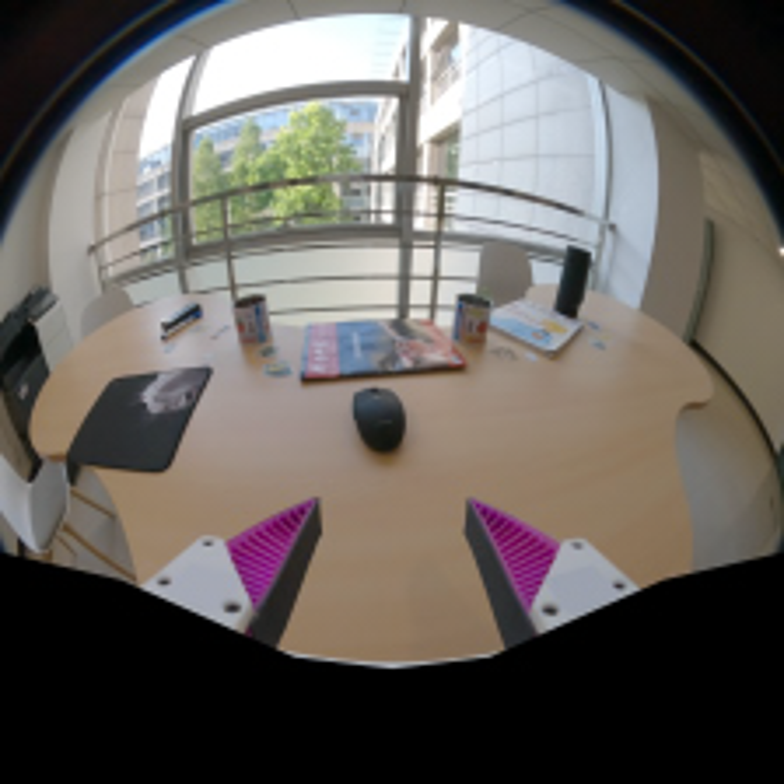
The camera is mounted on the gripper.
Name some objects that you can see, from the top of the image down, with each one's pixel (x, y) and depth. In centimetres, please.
1. black cylindrical speaker: [575, 267], 69.6 cm
2. white chair: [505, 271], 143.5 cm
3. mug: [474, 313], 55.0 cm
4. mug: [250, 313], 52.5 cm
5. magazine: [547, 330], 65.3 cm
6. magazine: [372, 344], 56.1 cm
7. black computer mouse: [379, 418], 35.5 cm

